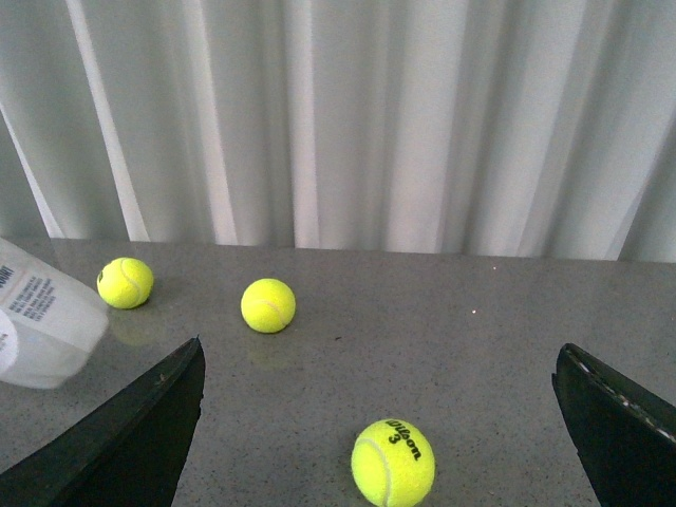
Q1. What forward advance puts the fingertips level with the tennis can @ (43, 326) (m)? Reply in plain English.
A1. Only counting the approach direction, the tennis can @ (43, 326) is forward of the fingertip plane by 0.190 metres.

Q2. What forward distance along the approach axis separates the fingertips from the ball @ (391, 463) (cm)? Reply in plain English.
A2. The gripper's remaining advance to be level with the ball @ (391, 463) is 11.8 centimetres.

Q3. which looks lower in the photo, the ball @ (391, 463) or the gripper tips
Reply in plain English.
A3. In the photo, the ball @ (391, 463) appears lower than the gripper tips.

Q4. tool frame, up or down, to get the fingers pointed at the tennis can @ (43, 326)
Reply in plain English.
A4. To aim directly at the tennis can @ (43, 326), the end effector must shift, in its own frame, down.

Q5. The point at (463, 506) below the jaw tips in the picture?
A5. Yes.

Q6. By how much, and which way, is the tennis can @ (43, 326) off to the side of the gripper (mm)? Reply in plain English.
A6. The lateral shift required before the jaws line up with the tennis can @ (43, 326) is 249 millimetres left.

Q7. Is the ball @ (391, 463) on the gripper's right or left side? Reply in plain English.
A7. With the gripper as reference, the ball @ (391, 463) sits to the right.

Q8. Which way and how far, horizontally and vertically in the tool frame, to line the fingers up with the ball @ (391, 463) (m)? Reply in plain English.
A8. In the gripper's frame, pointing the fingers straight at the ball @ (391, 463) calls for a shift of 0.031 metres right and 0.219 metres down.

